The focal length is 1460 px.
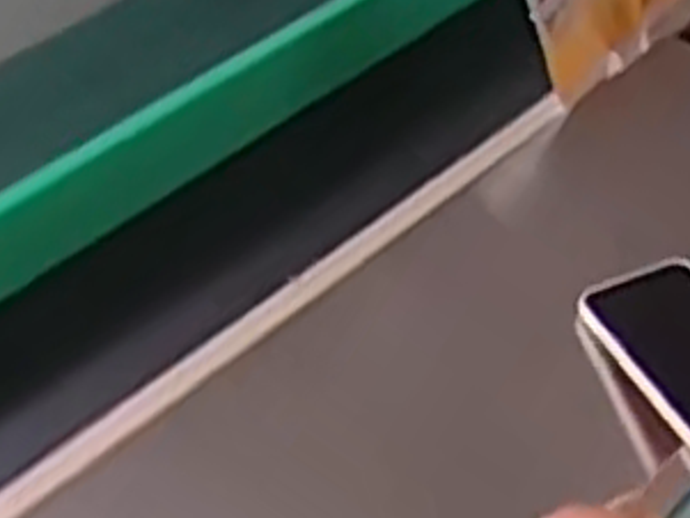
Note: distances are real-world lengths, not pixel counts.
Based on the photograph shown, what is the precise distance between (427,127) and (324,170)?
2.86 inches

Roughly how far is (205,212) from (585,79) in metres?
0.284

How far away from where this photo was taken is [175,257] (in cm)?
95.4

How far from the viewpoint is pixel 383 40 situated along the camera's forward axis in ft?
3.070

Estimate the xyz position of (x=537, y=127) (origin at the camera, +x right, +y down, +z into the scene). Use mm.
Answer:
(128, -88, 978)

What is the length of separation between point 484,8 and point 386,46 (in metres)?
0.071

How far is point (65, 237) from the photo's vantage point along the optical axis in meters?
0.853

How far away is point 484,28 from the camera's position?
0.958m

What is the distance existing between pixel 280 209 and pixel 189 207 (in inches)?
2.29

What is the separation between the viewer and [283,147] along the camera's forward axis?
0.949 m

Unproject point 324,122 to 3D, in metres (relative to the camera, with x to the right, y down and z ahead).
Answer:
(-0.012, -0.086, 0.950)

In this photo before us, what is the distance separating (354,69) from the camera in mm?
937

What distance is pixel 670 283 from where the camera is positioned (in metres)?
0.852

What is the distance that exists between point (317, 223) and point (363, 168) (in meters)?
0.047

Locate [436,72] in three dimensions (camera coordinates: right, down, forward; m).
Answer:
(0.060, -0.120, 0.958)

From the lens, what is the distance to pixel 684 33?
1.076 metres

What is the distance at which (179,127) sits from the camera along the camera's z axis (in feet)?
2.893

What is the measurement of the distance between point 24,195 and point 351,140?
21.8 cm
